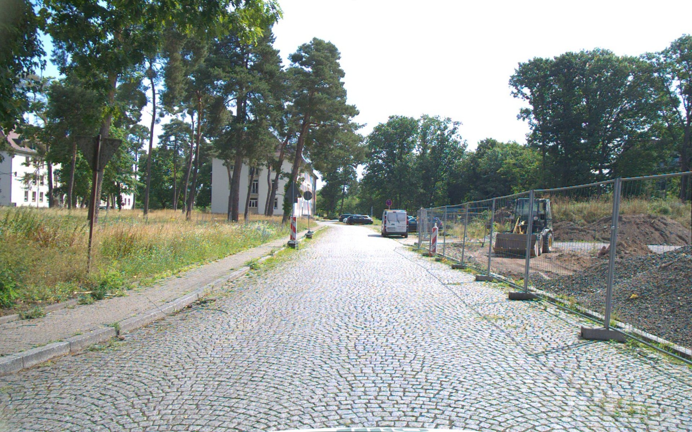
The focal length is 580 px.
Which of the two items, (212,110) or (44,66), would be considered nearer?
(44,66)

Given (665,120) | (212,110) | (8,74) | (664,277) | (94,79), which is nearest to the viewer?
(8,74)

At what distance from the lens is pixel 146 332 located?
7.75 metres

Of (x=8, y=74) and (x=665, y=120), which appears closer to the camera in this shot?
(x=8, y=74)

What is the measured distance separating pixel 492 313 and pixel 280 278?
6.30 m

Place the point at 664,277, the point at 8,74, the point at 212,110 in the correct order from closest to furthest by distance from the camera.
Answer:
the point at 8,74
the point at 664,277
the point at 212,110

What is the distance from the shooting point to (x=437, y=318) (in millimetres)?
8661

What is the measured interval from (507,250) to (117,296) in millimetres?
18989

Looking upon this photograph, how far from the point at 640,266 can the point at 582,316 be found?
14.0 feet

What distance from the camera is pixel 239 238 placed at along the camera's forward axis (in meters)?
23.3

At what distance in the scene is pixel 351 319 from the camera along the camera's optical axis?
8.50 metres

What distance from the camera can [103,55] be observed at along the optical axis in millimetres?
10145

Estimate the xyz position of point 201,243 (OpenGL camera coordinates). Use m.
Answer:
(-4.67, -0.92, -18.08)

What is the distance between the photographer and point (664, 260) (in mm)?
12250

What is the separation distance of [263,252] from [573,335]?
16.4m

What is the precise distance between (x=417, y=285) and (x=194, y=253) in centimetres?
696

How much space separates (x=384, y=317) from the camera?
851cm

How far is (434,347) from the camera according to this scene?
21.7 ft

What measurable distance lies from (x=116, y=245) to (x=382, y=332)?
7757 millimetres

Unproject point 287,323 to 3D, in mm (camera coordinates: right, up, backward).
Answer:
(-891, -1464, -8009)

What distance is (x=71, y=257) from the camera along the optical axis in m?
11.5

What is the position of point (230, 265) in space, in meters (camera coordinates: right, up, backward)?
(-3.47, -1.46, -16.70)

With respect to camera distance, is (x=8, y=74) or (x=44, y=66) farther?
(x=44, y=66)
